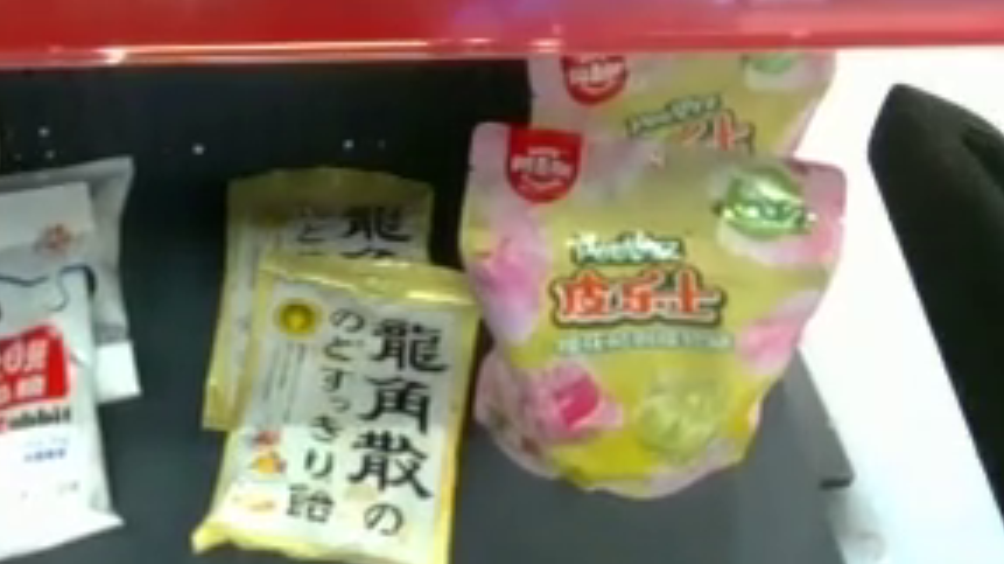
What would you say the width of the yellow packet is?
11.6 cm
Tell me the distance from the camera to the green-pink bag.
54.4 cm
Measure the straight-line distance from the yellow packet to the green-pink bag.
17.0 cm
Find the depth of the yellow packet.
62.6 cm
